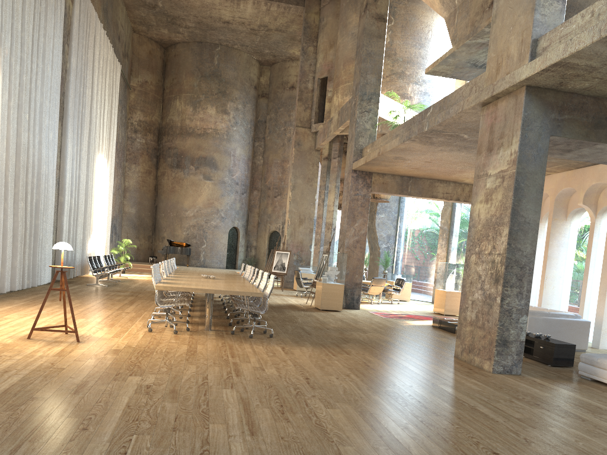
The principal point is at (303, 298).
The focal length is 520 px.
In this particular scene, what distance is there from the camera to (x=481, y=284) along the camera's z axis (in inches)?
298

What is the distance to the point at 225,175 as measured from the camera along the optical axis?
88.5 ft

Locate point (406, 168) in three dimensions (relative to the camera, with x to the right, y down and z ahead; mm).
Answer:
(2654, -3340, 13441)

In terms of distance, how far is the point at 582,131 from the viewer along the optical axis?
277 inches

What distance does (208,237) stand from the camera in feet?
88.4

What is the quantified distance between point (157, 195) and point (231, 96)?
6.46 meters

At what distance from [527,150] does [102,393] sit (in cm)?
598

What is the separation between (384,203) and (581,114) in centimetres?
1432

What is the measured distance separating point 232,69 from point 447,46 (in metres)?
12.5

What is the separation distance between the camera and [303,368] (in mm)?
6390

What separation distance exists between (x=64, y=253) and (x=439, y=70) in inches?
450

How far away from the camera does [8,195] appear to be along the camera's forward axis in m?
10.5

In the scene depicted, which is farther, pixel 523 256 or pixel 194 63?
pixel 194 63

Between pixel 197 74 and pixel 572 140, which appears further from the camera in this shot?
pixel 197 74

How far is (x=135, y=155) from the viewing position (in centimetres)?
2631

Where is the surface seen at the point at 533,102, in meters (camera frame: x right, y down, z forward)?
(3.03, -2.57, 6.87)

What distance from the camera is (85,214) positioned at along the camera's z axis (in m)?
17.4

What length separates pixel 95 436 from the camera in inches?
143

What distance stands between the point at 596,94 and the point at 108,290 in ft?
39.3

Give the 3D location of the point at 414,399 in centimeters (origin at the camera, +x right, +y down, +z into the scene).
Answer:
(115, 105, 540)

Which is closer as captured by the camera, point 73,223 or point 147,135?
point 73,223

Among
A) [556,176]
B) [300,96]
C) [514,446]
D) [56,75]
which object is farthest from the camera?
[300,96]

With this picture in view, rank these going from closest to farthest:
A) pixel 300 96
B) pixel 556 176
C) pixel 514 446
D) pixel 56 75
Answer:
pixel 514 446 < pixel 556 176 < pixel 56 75 < pixel 300 96
